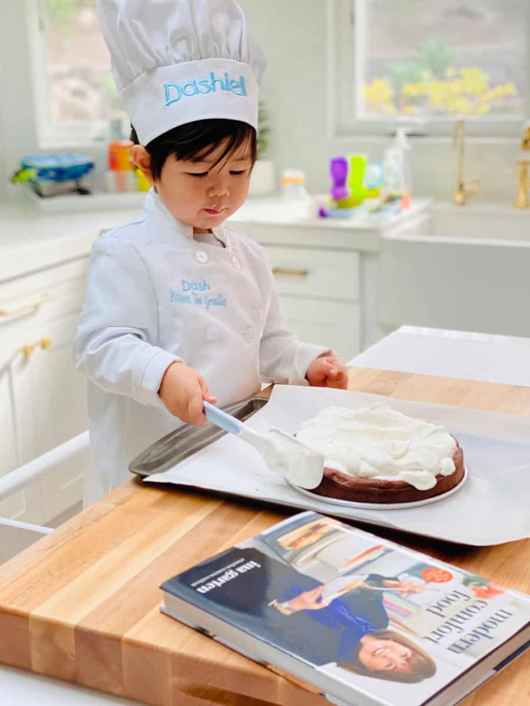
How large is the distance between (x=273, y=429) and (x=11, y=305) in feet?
4.61

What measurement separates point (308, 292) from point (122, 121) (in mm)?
1065

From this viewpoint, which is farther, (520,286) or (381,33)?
(381,33)

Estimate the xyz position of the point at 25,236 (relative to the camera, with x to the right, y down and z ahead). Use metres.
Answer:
(-0.63, -0.31, 2.41)

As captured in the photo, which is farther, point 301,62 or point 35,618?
point 301,62

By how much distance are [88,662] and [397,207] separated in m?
2.19

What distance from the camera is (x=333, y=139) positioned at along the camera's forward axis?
322cm

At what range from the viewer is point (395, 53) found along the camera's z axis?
315 cm

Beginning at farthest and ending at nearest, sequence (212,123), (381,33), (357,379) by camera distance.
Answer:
(381,33) > (357,379) > (212,123)

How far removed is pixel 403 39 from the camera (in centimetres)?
312

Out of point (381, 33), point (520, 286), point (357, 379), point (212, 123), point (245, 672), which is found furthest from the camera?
point (381, 33)

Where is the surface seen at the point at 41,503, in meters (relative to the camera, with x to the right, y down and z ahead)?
(-0.58, 0.39, 2.38)

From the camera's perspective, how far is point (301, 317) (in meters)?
2.64

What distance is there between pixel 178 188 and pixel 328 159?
216 cm

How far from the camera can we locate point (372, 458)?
0.91 metres

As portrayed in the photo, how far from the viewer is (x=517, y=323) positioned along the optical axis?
240cm

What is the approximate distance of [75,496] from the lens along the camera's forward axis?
2.48 m

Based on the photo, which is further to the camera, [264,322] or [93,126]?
[93,126]

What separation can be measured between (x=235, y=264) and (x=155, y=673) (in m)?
0.66

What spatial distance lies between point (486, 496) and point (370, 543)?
18 cm

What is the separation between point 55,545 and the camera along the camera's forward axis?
0.85 metres

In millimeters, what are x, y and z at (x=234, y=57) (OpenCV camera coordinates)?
(-38, -362, 1128)

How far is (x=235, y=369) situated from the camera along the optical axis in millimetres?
1223
